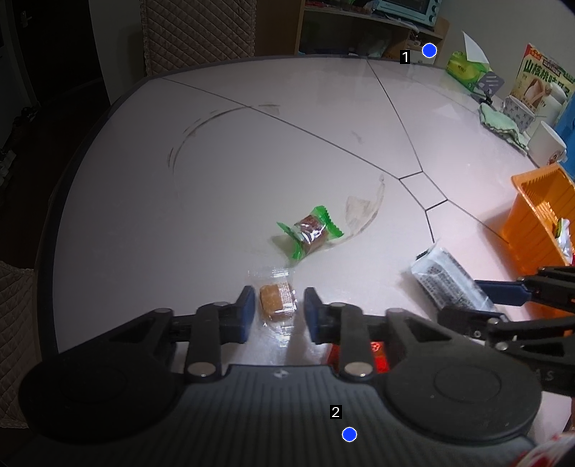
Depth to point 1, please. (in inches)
40.4 inches
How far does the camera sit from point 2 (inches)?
1.5 inches
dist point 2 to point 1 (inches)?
62.9 inches
